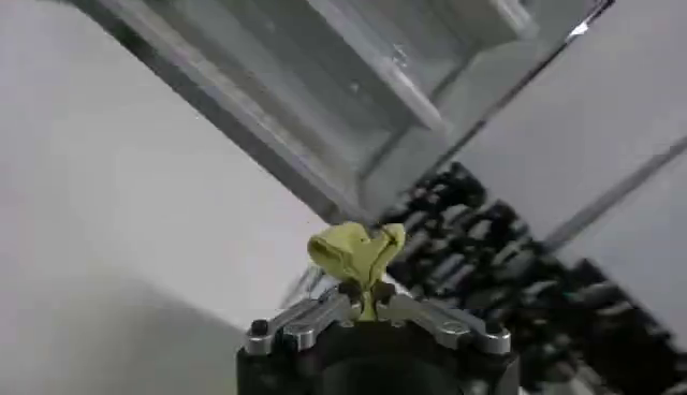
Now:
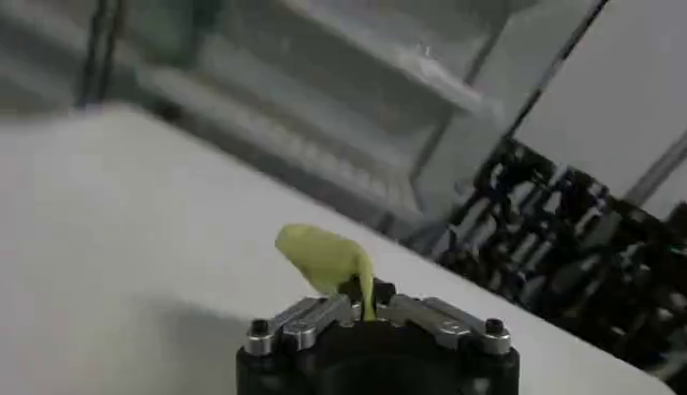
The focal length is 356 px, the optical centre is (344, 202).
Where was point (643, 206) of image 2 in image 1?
[555, 254]
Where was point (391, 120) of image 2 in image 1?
[353, 118]
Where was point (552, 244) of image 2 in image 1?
[473, 267]
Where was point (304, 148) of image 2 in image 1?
[261, 119]
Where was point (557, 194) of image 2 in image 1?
[486, 222]
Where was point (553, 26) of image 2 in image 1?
[513, 67]
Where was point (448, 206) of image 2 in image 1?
[386, 209]
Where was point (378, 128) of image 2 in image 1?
[339, 122]
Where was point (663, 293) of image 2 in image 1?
[552, 331]
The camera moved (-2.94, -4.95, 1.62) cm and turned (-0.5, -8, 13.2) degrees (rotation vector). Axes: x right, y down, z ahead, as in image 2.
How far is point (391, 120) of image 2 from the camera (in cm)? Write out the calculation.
In image 1: (353, 118)
Lens distortion: small
Without the rotation = (353, 118) rotated by (0.5, 8, -13.2) degrees = (383, 108)
Shift in y = 108 - 120 = -12 px
Pixels from centre = 108 - 202 = -94 px
Depth = (focal length × move down - pixels from centre × move ahead) / shift = (356 × (-4.95) - (-94) × 1.62) / (-12) = (-1762.2 - (-152.28)) / (-12) = -1609.92 / (-12) = 134.2 cm
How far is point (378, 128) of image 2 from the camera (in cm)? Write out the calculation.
In image 1: (339, 122)
Lens distortion: small
Without the rotation = (339, 122) rotated by (0.5, 8, -13.2) degrees = (370, 116)
Shift in y = 116 - 128 = -12 px
Pixels from centre = 116 - 202 = -86 px
Depth = (focal length × move down - pixels from centre × move ahead) / shift = (356 × (-4.95) - (-86) × 1.62) / (-12) = (-1762.2 - (-139.32)) / (-12) = -1622.88 / (-12) = 135.2 cm
